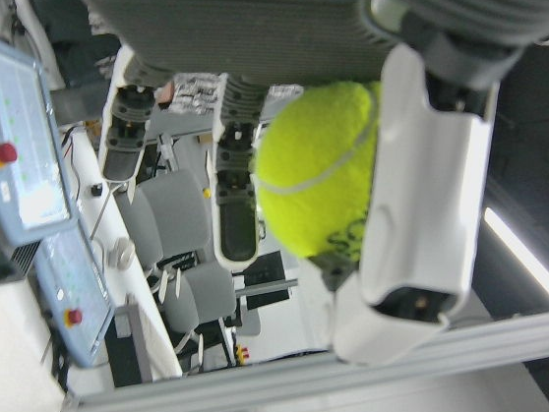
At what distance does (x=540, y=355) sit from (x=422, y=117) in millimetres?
713

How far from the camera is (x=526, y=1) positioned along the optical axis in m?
0.058

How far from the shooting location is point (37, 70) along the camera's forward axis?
2.521 feet

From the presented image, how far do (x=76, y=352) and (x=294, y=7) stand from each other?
2.945 ft

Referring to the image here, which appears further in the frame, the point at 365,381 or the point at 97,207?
the point at 97,207

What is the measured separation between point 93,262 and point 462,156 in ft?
3.368

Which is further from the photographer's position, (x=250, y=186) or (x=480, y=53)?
(x=250, y=186)

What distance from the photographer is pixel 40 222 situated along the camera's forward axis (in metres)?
0.669

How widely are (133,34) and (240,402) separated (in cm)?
63.5

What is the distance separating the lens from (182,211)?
86.67 inches

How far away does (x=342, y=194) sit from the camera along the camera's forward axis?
11.0 cm

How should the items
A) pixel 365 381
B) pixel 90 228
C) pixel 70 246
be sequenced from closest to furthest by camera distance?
pixel 365 381
pixel 70 246
pixel 90 228

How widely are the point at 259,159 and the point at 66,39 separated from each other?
1197 millimetres

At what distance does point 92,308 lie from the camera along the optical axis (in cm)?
94.3

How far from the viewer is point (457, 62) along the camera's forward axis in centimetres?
6.7

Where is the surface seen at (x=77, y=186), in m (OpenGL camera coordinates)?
(-0.460, 0.046, -1.054)

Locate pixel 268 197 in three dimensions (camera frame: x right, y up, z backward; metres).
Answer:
(-0.002, 0.002, -0.119)

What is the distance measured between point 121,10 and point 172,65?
21 millimetres

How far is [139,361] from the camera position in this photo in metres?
1.060

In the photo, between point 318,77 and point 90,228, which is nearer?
point 318,77

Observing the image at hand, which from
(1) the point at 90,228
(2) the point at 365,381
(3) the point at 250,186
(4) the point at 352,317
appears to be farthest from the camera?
(1) the point at 90,228

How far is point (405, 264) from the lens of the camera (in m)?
0.075

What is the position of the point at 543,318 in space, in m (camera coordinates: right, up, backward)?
(0.383, -0.160, -0.655)
